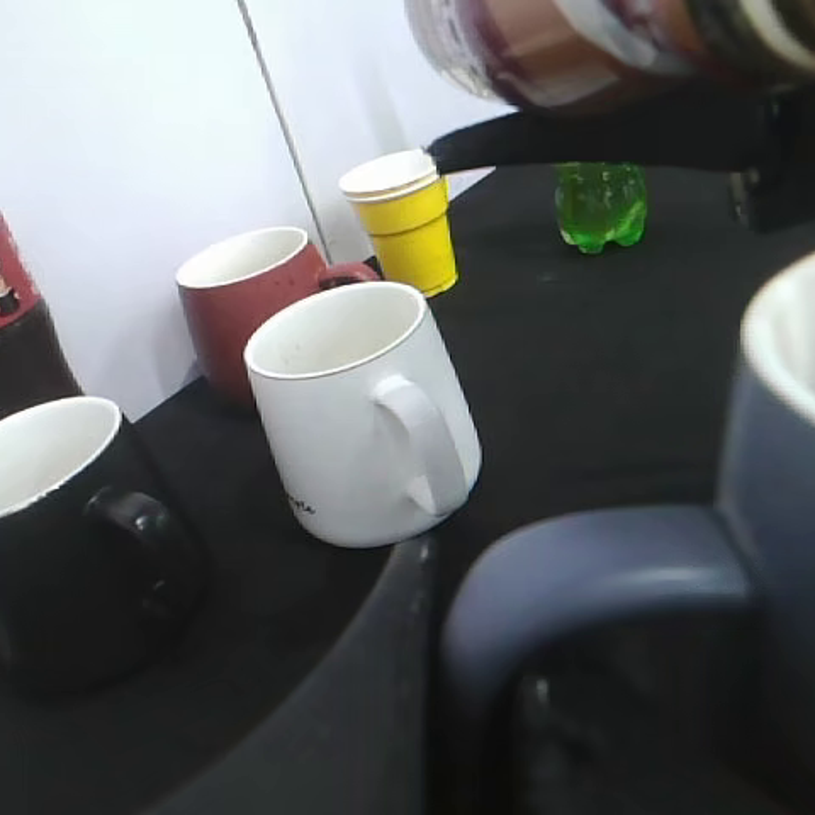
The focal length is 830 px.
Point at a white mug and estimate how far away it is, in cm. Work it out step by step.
Position in the image: (357, 389)
Opposite edges: (270, 446), (459, 384)
Size in pixels = √((459 - 270)² + (446 - 384)²) = 199 px
True size ≈ 8.5 cm
Distance = focal length · true size / size in pixels = 830 · 8.5 / 199 = 35.5 cm
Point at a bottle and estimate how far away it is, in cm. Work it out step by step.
Position in the image: (601, 204)
Opposite edges: (557, 208), (646, 208)
Size in pixels = 646 - 557 = 89 px
True size ≈ 5.8 cm
Distance = focal length · true size / size in pixels = 830 · 5.8 / 89 = 54.1 cm
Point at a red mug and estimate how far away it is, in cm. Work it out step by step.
Position in the image: (265, 284)
Opposite edges: (198, 354), (309, 242)
Size in pixels = √((309 - 198)² + (354 - 242)²) = 158 px
True size ≈ 9.1 cm
Distance = focal length · true size / size in pixels = 830 · 9.1 / 158 = 47.8 cm
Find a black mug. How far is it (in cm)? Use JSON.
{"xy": [51, 522], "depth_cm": 29.8}
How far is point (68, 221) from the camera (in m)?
0.478
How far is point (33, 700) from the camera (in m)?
0.326
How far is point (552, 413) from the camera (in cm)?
40.5
